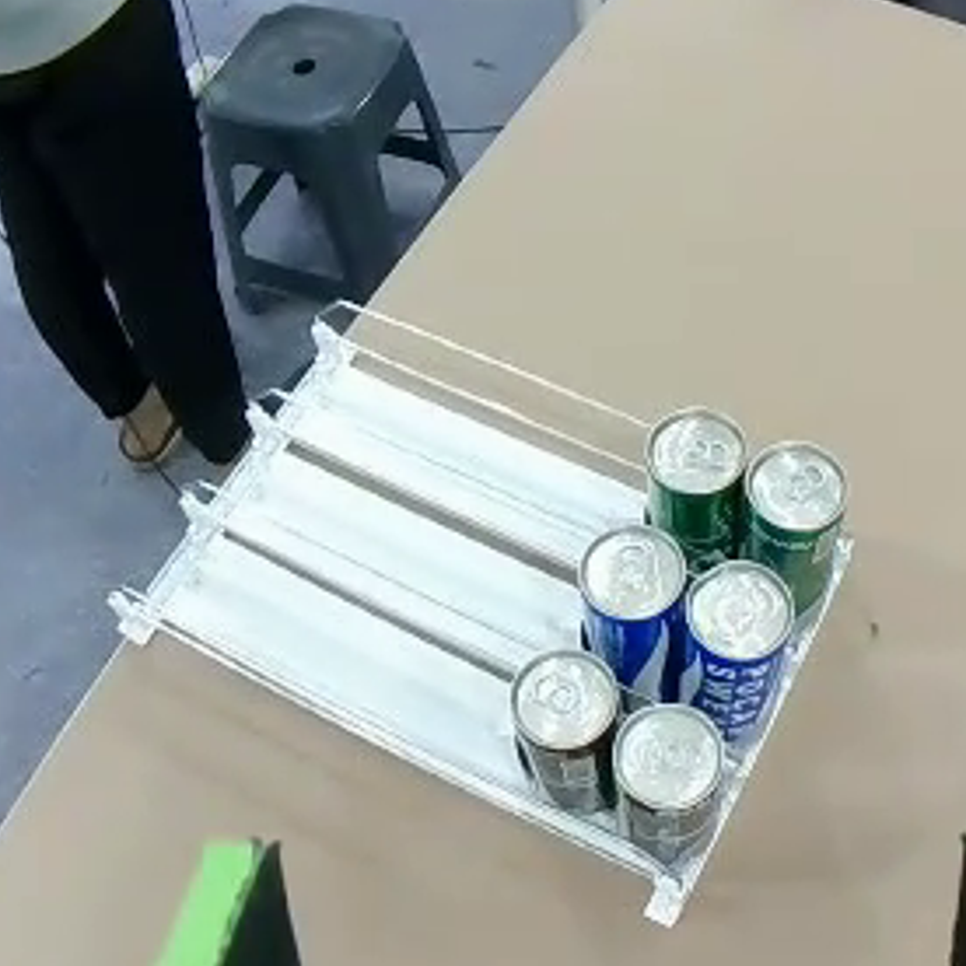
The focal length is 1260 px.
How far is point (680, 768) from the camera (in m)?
0.568
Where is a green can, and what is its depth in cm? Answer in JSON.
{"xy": [799, 488], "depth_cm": 62.4}
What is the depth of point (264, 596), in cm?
74.7
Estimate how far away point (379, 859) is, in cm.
66.9
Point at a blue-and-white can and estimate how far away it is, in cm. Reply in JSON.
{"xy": [635, 568], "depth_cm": 60.3}
